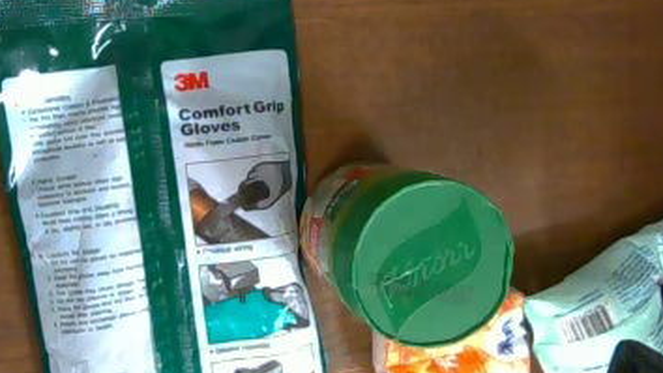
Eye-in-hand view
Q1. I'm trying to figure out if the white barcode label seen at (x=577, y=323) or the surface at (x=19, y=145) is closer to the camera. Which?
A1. surface at (x=19, y=145)

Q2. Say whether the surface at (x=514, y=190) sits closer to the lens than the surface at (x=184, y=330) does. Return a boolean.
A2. False

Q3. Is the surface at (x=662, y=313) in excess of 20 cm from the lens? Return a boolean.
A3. True

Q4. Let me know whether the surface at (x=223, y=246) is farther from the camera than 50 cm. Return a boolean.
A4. False

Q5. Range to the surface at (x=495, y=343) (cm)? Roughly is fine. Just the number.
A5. 31

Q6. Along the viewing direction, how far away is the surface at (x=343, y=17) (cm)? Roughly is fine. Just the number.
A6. 30

